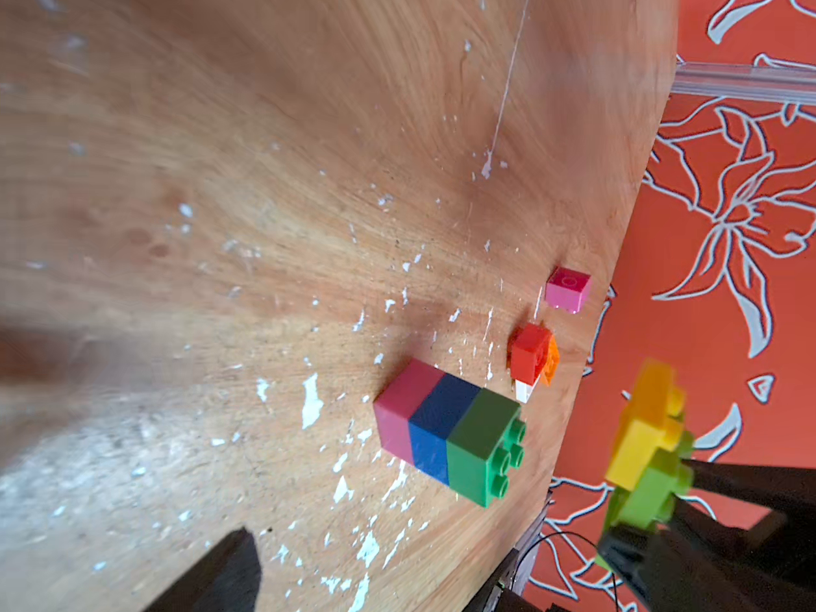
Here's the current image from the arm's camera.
(1) What about the small pink brick at (569, 282), within 0.65 m of the jaw tips? Yes or no?
Solution: yes
(2) Current distance from fingertips to the blue brick at (452, 396)? Measure in meters.
Solution: 0.099 m
